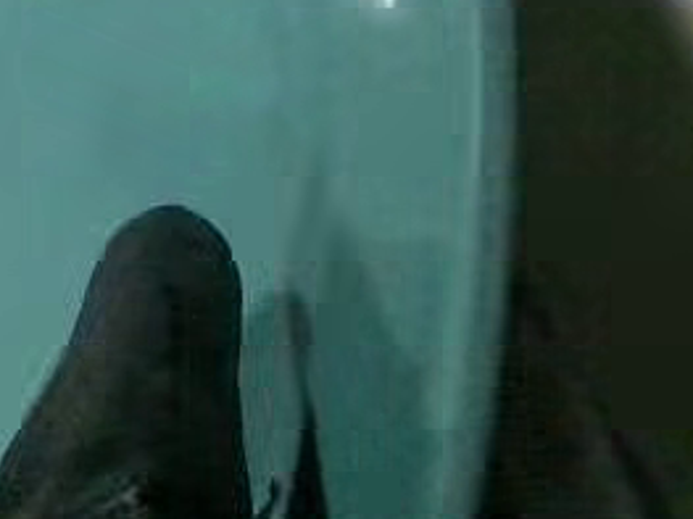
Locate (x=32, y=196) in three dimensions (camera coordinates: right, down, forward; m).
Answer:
(-0.045, -0.009, 0.149)

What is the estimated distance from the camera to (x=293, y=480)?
0.080 metres

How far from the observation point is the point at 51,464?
0.068 meters

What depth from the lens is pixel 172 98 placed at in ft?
0.424

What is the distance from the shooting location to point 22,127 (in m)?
0.152

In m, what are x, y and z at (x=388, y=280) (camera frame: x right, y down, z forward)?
(0.003, 0.001, 0.074)

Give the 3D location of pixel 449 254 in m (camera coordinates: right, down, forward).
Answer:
(0.006, 0.000, 0.068)

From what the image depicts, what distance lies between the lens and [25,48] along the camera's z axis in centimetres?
15.3

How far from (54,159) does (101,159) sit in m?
0.011

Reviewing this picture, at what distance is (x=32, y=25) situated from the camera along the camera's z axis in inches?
5.99

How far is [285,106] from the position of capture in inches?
4.42

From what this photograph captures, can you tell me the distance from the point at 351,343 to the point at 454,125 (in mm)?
19

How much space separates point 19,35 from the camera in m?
0.154

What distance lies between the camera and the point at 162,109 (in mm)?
130

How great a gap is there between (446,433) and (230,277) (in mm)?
29
